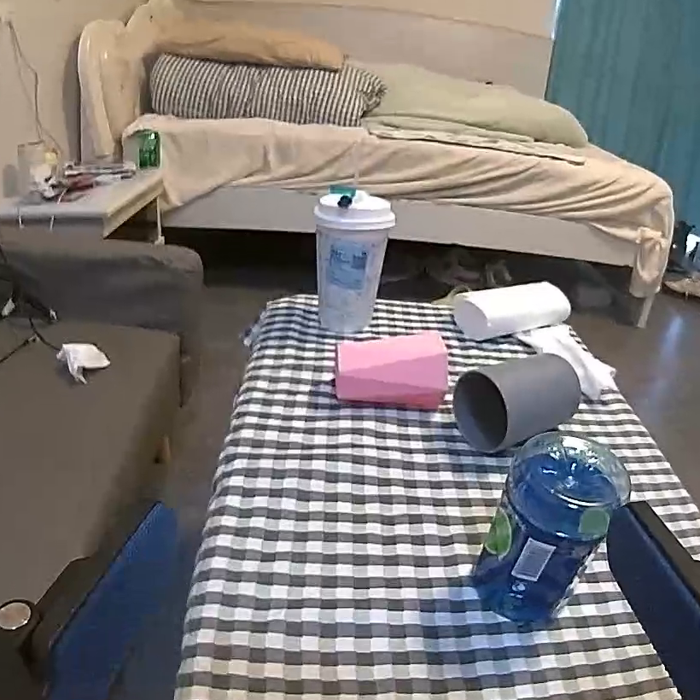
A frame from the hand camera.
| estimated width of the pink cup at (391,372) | 2.5 in. |
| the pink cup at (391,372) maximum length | 3.9 in. |
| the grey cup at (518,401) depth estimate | 16.2 in. |
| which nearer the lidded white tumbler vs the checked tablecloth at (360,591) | The checked tablecloth. |
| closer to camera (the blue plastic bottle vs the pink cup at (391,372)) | The blue plastic bottle. |
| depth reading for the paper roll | 24.1 in. |
